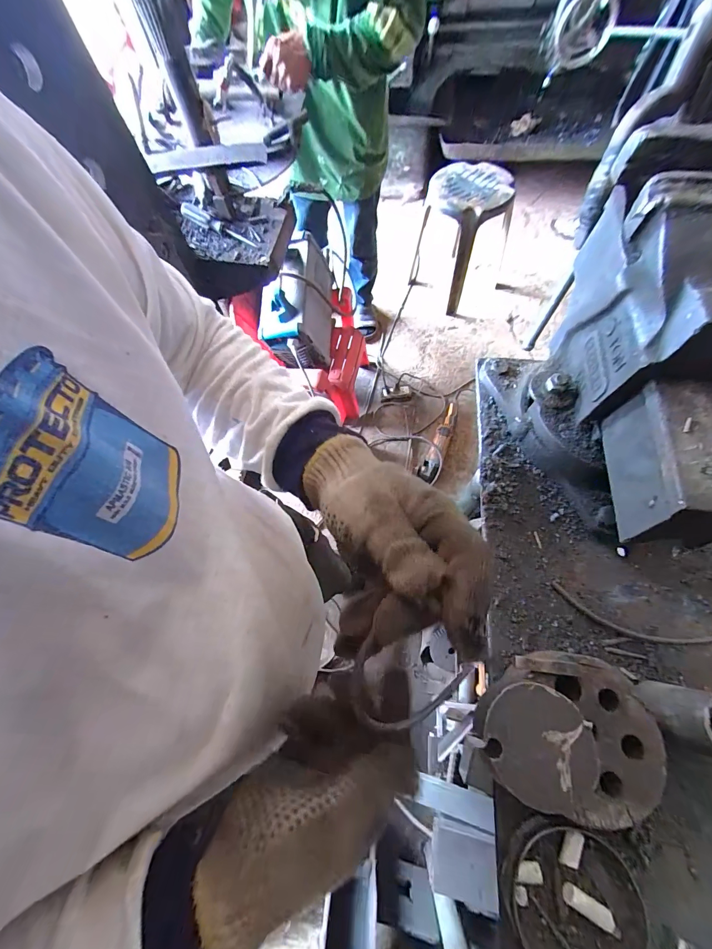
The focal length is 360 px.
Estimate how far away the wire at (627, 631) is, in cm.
33.3
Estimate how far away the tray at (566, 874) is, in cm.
25.8
